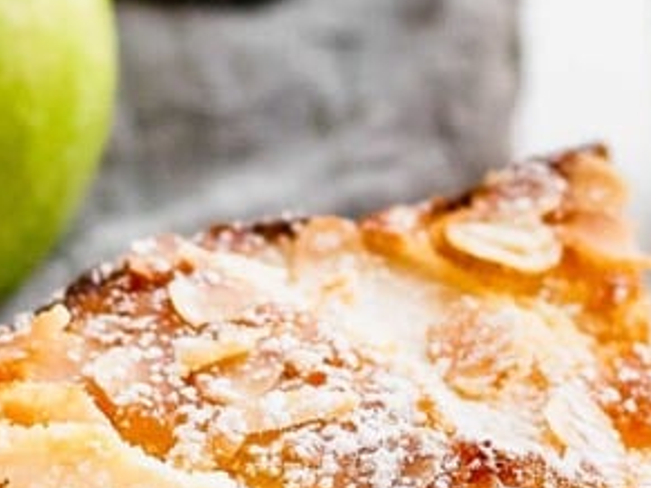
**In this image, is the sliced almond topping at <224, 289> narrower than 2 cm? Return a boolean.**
True

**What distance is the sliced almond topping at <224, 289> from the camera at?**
About 40.9 cm.

